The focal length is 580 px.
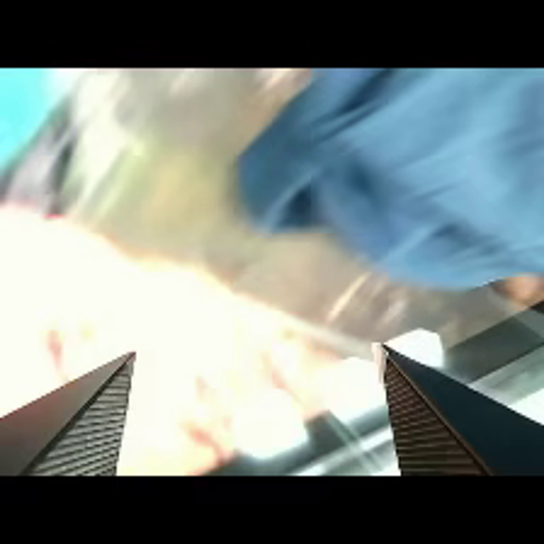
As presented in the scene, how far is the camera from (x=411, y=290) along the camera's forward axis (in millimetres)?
404

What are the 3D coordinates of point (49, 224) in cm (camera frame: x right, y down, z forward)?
(-10.7, -3.0, 30.5)

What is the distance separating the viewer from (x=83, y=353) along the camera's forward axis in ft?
1.118

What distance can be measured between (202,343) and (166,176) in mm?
109

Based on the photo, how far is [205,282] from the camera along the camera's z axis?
35.0 centimetres

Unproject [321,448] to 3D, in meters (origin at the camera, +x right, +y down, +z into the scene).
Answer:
(0.051, 0.125, 0.437)

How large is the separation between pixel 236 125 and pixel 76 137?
8.5cm

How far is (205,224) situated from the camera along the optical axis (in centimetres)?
33.5

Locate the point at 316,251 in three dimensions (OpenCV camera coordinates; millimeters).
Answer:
(40, -19, 365)

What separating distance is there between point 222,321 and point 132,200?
0.314ft

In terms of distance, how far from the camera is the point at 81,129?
295mm

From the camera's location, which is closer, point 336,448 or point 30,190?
point 30,190

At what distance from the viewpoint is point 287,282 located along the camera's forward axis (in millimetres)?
369

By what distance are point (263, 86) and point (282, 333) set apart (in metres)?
0.157

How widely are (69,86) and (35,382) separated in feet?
0.551

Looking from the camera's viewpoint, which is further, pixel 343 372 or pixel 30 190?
pixel 343 372

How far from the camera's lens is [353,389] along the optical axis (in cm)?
42.5

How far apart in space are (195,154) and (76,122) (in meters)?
0.063

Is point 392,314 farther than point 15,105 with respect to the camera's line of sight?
Yes

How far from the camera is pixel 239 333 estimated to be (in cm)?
37.2

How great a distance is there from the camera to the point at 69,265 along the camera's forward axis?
31.7 centimetres
